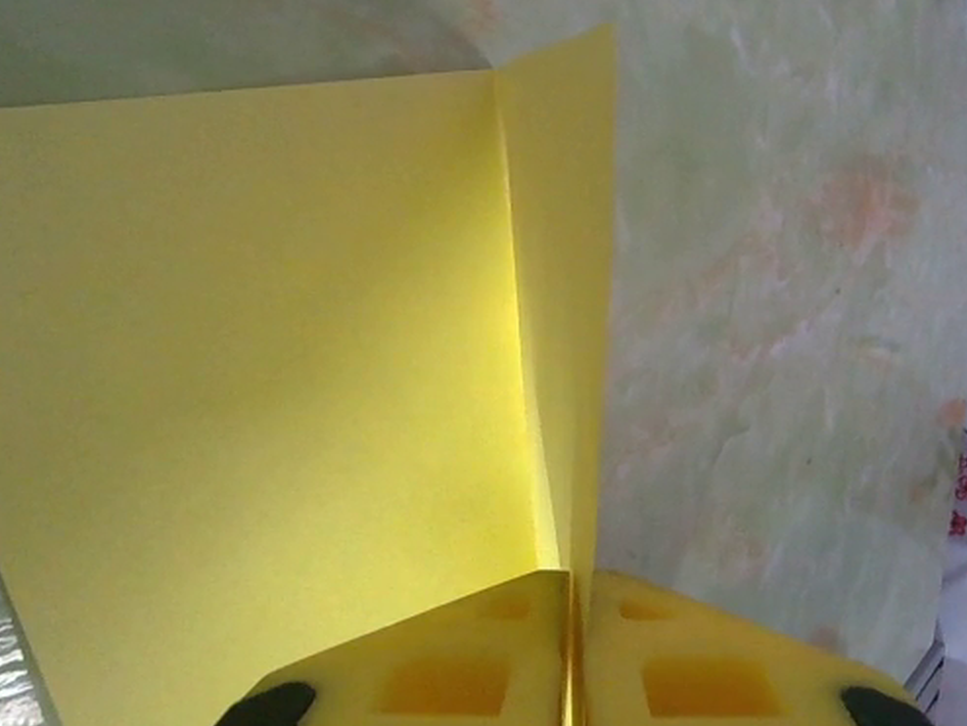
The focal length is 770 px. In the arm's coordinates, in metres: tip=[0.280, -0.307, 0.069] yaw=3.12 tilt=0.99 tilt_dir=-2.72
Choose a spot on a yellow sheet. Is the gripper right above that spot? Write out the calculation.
Yellow sheet: pixel (235, 361)
Where the gripper would land: (310, 470)
Error right in the image ≈ -0.012 m
Error up in the image ≈ 0.020 m
Image right, in the arm's axes = (cos(yaw), sin(yaw)) = (cos(3.12), sin(3.12)) = (-1.000, 0.022)
Image up, in the arm's axes = (-sin(yaw), cos(yaw)) = (-0.022, -1.000)
Move = error right × image right + error up × image up = -0.012 × (-1.000, 0.022) + 0.020 × (-0.022, -1.000) = (0.012, -0.020) m
New position = tip + move = (0.280, -0.307) + (0.012, -0.020) = (0.292, -0.327) m
Length of the move = √(0.012² + (-0.020)²) = 0.023 m
Lined up (within 0.02 m)? 0.023 ≥ 0.02, so no
